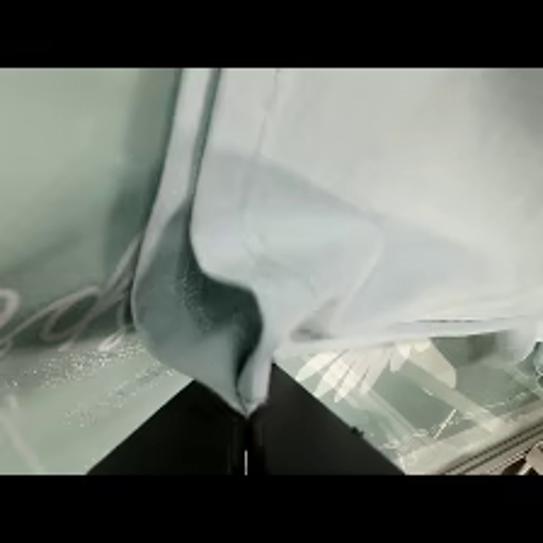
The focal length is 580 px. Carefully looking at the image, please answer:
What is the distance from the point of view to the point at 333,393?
0.839 feet

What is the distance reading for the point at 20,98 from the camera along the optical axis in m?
0.105

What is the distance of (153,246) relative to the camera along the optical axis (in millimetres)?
137

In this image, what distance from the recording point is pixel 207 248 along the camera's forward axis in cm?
14.1
